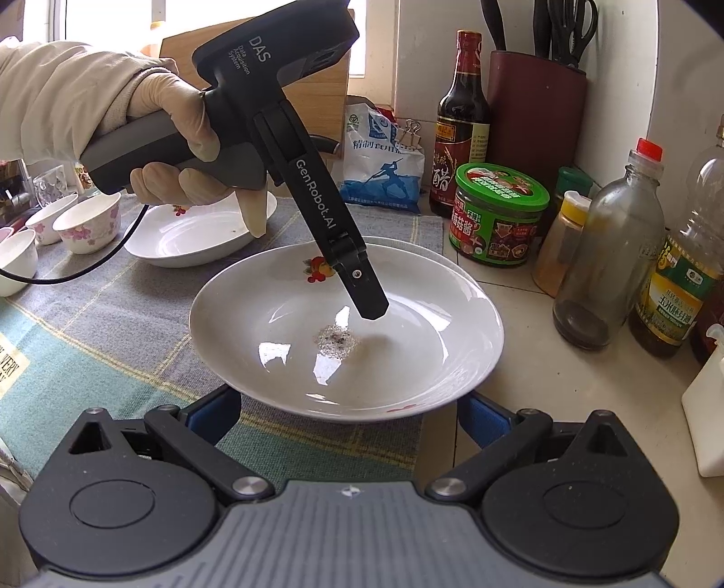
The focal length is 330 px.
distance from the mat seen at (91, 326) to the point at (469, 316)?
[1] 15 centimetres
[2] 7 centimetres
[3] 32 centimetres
3
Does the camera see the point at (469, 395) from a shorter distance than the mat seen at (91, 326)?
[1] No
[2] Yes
2
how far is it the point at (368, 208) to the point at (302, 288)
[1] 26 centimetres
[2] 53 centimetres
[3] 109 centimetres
1
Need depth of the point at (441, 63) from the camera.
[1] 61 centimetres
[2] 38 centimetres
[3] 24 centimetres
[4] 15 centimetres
2
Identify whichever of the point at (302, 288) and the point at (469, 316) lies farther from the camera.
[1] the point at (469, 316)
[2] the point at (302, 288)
2
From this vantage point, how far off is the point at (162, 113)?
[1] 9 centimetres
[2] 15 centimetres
2
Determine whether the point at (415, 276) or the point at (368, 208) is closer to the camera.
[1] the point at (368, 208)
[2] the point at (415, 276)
2
